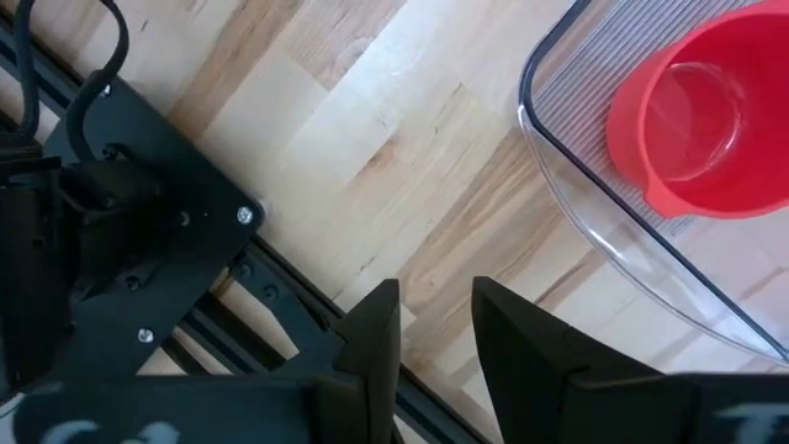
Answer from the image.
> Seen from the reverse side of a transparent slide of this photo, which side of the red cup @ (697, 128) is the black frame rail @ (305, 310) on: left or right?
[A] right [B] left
[A] right
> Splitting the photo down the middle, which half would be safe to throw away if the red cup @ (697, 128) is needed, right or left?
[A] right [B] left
[B] left
